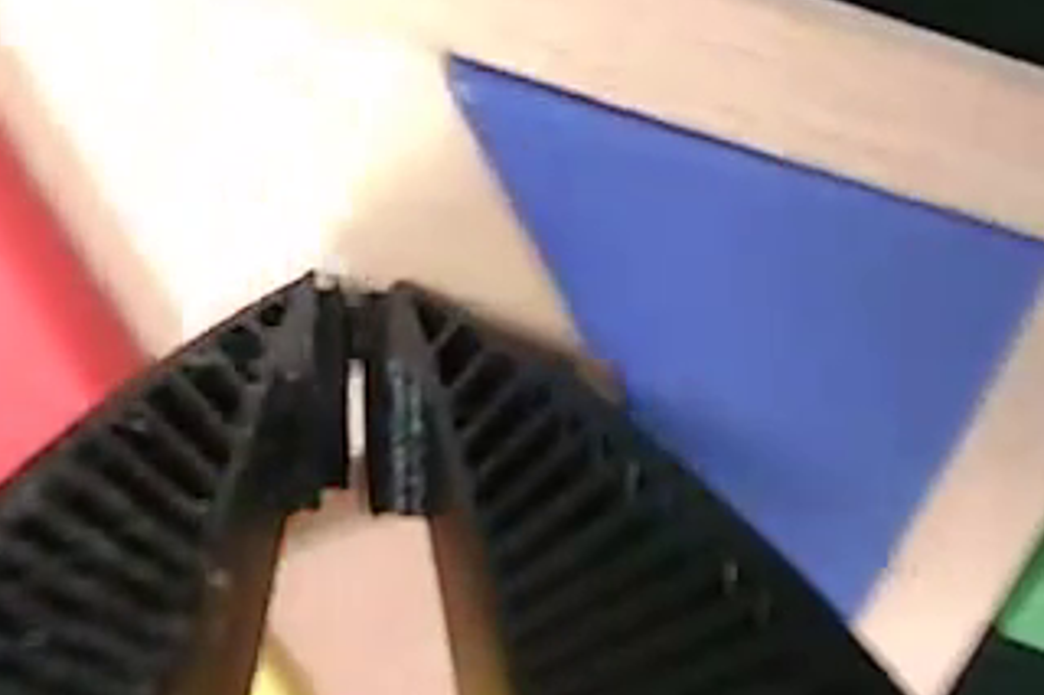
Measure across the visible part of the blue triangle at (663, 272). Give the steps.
Actual size ≈ 4.3 cm
Opposite edges: (499, 181), (960, 439)
Apparent size = √((960 − 499)² + (439 − 181)²) = 528 px
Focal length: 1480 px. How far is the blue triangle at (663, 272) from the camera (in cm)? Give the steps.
Distance = focal length × actual size ÷ apparent size = 1480 × 4.3 ÷ 528 = 12.1 cm
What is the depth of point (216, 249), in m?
0.123
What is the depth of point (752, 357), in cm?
11.9
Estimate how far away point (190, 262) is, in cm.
12.4
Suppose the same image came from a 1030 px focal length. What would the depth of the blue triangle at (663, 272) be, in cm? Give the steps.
Distance = focal length × actual size ÷ apparent size = 1030 × 4.3 ÷ 528 = 8.4 cm
